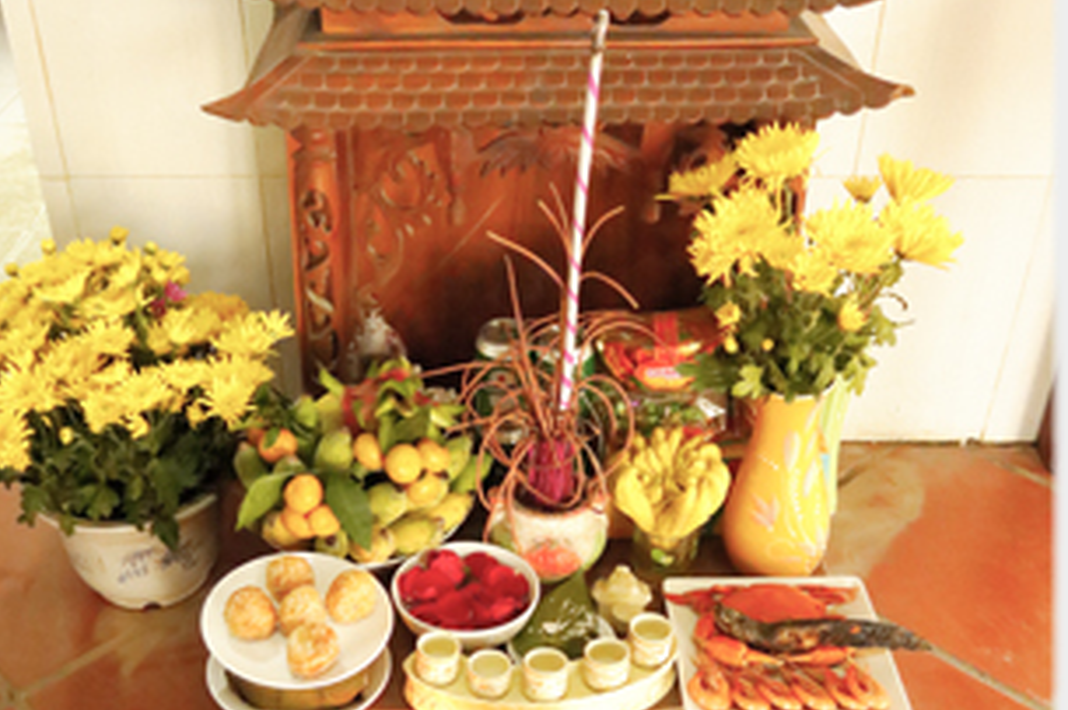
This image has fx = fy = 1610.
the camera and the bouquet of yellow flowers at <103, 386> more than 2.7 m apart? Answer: no
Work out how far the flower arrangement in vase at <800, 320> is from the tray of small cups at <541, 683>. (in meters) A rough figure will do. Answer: 0.3 m
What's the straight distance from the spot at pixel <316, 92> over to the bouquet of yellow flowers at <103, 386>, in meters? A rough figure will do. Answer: 0.3 m
